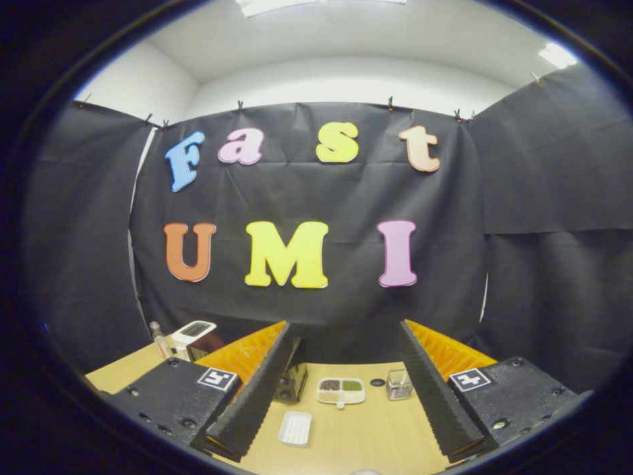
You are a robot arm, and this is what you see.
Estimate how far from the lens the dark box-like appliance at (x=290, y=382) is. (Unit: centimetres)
50.7 cm from the camera.
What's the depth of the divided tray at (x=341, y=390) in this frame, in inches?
20.7 in or so.
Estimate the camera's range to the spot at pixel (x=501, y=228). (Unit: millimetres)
Looks like 663 mm.
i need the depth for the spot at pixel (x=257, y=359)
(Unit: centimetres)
Its depth is about 9.7 cm.
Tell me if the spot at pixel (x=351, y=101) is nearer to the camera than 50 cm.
no
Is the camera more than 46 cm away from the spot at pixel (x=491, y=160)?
yes
